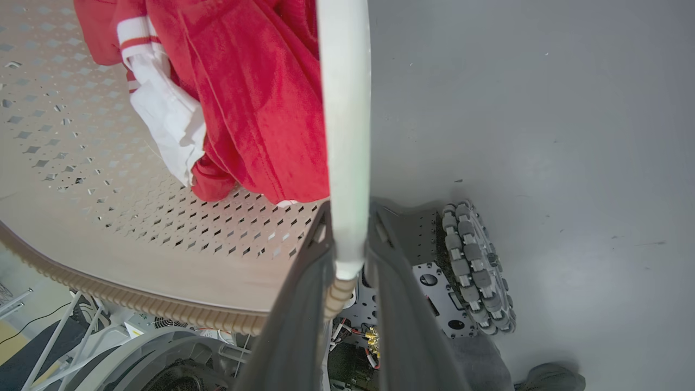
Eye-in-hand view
How far does the camera sit from the surface at (633,102)? Roughly is fine. Tell me briefly.
Answer:
Looks like 14 in.
In three-dimensional space, how far apart are the surface at (391,105) and the surface at (520,30)? Roughly is fine. Tell me briefly.
Answer:
Straight line: 8 in.
Please report the distance between the lens and the surface at (586,138). Roughly is fine. Tell me briefly.
Answer:
The surface at (586,138) sits about 16 in away.
Estimate depth: the surface at (391,105). Roughly is fine. Tell me briefly.
Answer:
18 in.
Tell me how far into the scene the surface at (634,241) sits, measured from the camera. Roughly is fine. Tell me briefly.
Answer:
I'd say 18 in.
